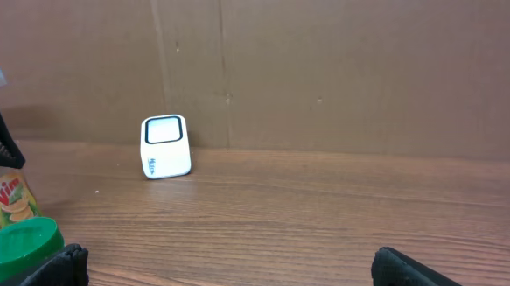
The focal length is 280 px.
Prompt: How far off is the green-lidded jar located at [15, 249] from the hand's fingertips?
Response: Right now, the green-lidded jar located at [15, 249] is 26.7 cm from the gripper tips.

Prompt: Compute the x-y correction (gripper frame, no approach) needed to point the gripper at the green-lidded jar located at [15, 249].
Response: The sideways and vertical offset from the gripper's axis to the green-lidded jar located at [15, 249] is 20.5 cm left and 11.5 cm down.

